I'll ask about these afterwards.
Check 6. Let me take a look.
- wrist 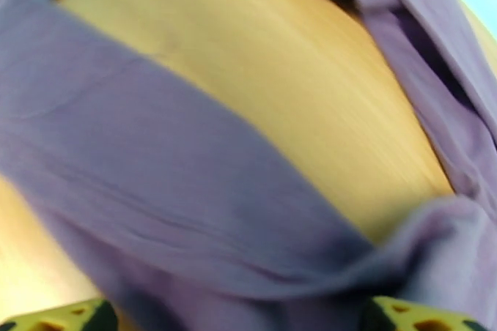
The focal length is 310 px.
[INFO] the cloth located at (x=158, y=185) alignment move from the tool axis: 4 cm left / 2 cm up.
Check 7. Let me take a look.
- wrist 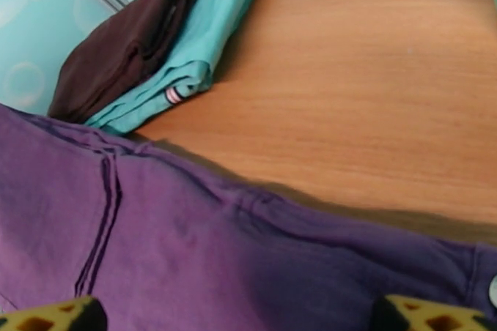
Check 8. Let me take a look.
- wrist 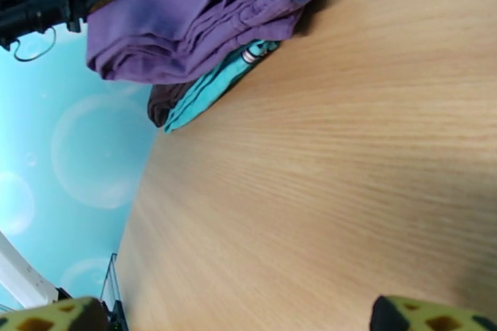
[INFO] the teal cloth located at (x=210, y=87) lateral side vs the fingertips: Left.
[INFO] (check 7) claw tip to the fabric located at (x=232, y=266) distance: 7 cm.
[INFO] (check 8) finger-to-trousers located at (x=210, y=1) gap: 31 cm.
